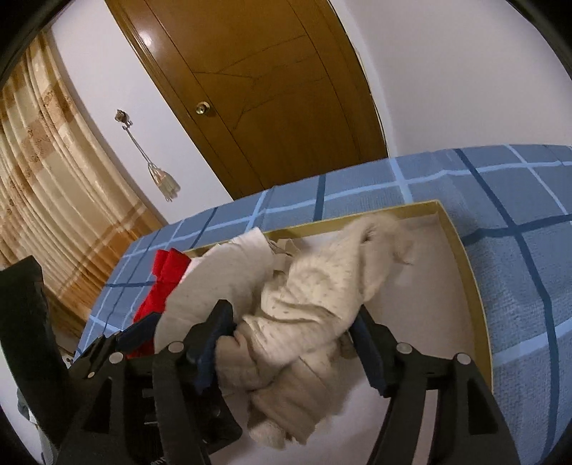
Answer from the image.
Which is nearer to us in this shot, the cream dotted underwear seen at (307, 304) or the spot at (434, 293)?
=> the cream dotted underwear seen at (307, 304)
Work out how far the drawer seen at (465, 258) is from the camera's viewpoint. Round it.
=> 0.11 meters
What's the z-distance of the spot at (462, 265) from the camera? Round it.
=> 0.12 meters
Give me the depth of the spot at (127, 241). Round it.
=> 1.08 meters
